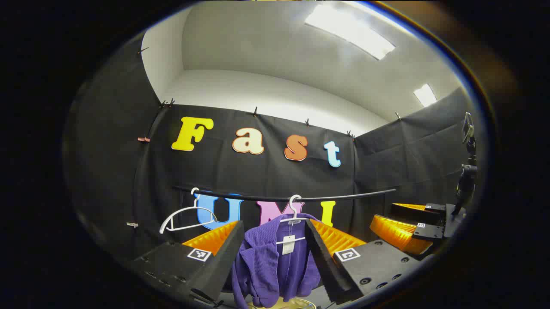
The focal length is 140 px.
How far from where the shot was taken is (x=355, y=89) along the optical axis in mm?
1856

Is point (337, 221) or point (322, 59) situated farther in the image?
point (322, 59)

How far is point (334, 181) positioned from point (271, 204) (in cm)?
56.2

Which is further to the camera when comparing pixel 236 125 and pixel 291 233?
pixel 236 125

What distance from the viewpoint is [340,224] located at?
0.899 metres

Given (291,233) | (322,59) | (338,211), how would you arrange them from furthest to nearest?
(322,59), (338,211), (291,233)

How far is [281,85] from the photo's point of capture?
1991 mm

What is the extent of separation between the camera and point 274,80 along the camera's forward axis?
2.022 metres

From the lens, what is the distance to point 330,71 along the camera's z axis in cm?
168.4

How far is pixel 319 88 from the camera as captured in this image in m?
2.131

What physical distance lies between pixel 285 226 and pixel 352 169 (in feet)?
3.427

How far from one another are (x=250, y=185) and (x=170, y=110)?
103.4 centimetres

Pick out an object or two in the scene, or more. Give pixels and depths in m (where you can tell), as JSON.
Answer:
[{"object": "empty white hanger", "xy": [185, 214]}, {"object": "purple garment", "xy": [275, 262]}, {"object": "white tag", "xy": [288, 244], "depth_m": 0.358}, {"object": "black rail", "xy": [283, 199], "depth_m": 0.414}]

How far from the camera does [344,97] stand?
214.8 cm

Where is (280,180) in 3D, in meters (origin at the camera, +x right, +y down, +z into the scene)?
(0.039, 0.195, 0.918)

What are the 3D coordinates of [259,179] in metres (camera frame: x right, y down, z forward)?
(-0.097, 0.181, 0.882)

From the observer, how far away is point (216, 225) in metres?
0.681

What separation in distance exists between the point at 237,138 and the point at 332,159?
799mm
